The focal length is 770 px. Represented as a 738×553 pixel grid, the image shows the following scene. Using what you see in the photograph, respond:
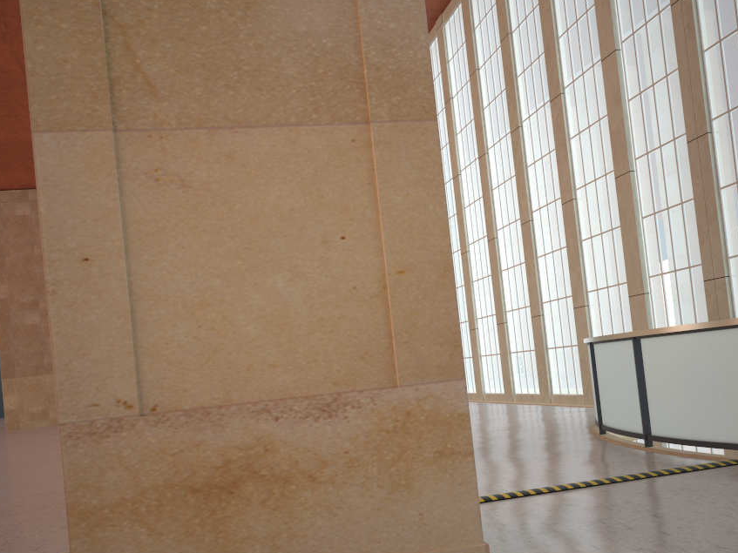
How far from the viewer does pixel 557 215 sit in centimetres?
2680

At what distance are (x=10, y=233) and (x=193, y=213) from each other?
56.3 metres

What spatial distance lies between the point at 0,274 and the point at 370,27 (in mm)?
56193

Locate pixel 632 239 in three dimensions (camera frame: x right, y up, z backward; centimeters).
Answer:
(752, 106, -2229)

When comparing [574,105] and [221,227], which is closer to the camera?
[221,227]

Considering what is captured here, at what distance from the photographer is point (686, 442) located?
1041 centimetres

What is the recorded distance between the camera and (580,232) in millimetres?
25297

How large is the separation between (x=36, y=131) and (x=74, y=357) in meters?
1.62

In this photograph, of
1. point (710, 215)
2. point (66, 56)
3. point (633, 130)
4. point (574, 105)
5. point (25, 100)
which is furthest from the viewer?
point (25, 100)

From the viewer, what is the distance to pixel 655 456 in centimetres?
1051

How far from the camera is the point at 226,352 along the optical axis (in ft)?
18.5

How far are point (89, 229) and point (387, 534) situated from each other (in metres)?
3.13

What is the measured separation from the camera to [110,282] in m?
5.50

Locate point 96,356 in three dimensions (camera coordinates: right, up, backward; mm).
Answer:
(-1928, -566, -5409)

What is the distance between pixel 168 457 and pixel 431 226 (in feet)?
8.70

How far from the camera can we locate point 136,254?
560 centimetres

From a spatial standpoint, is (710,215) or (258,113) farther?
(710,215)

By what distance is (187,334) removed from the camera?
5.60 m

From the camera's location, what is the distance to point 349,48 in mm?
6203

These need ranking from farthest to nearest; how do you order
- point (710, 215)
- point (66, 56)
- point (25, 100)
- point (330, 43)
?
point (25, 100) > point (710, 215) > point (330, 43) > point (66, 56)

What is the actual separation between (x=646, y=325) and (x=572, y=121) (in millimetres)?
7506

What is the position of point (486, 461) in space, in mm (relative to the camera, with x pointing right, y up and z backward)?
(1837, -2879, -11846)
